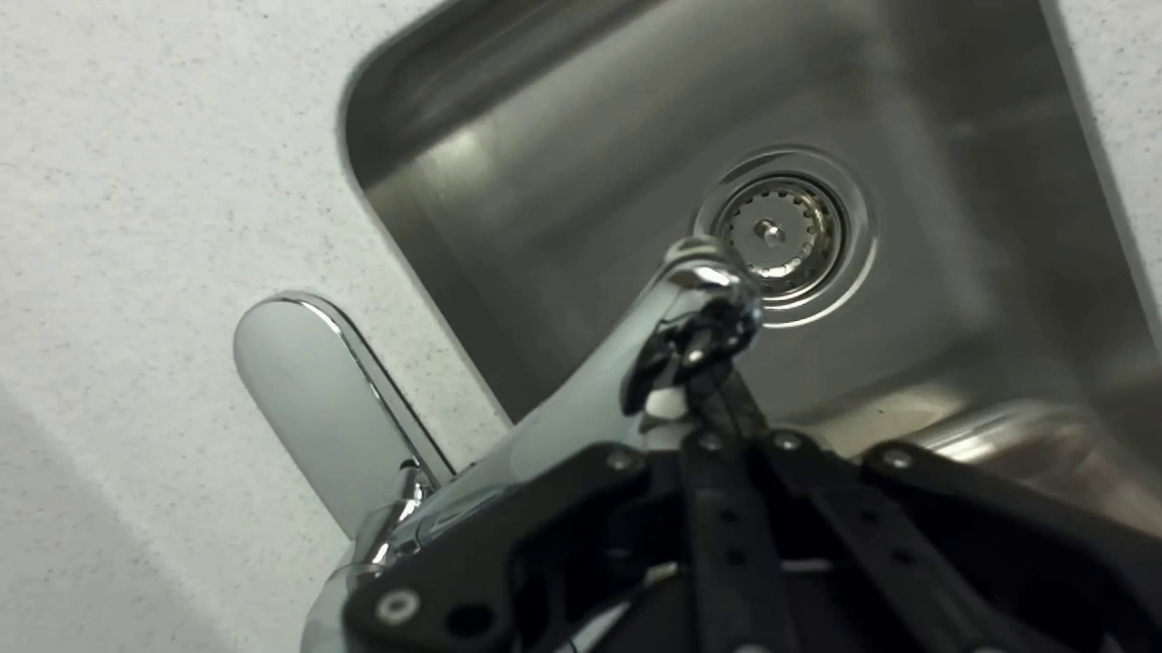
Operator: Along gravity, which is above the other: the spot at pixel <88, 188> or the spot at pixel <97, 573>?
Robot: the spot at pixel <97, 573>
